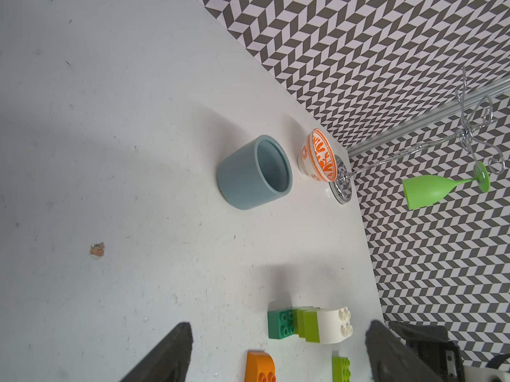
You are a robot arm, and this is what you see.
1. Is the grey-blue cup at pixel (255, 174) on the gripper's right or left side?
Left.
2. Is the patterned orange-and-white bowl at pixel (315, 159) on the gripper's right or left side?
Right.
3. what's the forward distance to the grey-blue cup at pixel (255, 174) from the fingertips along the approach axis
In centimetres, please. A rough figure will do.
Approx. 18 cm.
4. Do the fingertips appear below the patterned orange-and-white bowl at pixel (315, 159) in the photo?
Yes.
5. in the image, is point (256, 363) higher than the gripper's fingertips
No.
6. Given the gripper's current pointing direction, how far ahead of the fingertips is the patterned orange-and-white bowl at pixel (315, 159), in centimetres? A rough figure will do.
Approx. 37 cm.
